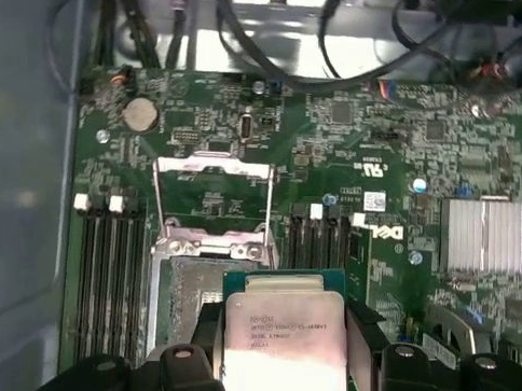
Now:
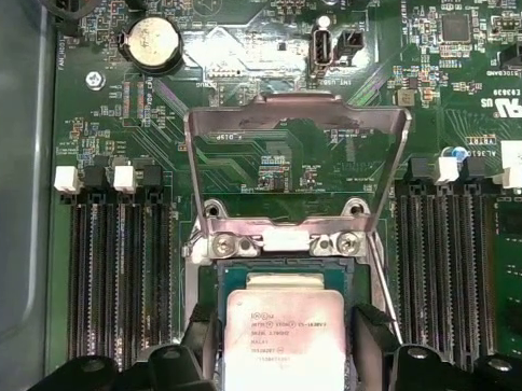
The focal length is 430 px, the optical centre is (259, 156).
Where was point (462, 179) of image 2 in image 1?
[326, 217]
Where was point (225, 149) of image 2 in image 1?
[182, 185]
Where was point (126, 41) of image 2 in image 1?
[122, 113]
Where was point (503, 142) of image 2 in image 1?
[365, 193]
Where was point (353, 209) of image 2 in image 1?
[261, 230]
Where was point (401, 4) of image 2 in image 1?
[306, 95]
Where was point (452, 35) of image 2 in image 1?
[339, 118]
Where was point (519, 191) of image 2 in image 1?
[358, 228]
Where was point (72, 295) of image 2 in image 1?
[82, 271]
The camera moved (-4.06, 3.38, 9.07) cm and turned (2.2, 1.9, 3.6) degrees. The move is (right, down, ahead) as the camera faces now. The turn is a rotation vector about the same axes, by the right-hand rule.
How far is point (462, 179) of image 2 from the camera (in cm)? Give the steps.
In image 1: (326, 217)
Lens distortion: small
Corrected for the turn = (326, 217) rotated by (-2.2, -1.9, -3.6) degrees = (316, 230)
Parallax in x = 316 − 462 = -146 px
Pixels from centre = 316 − 259 = 57 px
Depth = (focal length × move right − pixels from centre × move ahead) ÷ parallax = (430 × (-4.06) − 57 × 9.07) ÷ (-146) = (-1745.8 − 516.99) ÷ (-146) = -2262.79 ÷ (-146) = 15.5 cm
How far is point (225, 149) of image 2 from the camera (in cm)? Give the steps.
In image 1: (182, 185)
Lens distortion: small
Corrected for the turn = (182, 185) rotated by (-2.2, -1.9, -3.6) degrees = (169, 207)
Parallax in y = 207 − 149 = 58 px
Pixels from centre = 207 − 156 = 51 px
Depth = (focal length × move down − pixels from centre × move ahead) ÷ parallax = (430 × 3.38 − 51 × 9.07) ÷ 58 = (1453.4 − 462.57) ÷ 58 = 990.83 ÷ 58 = 17.1 cm
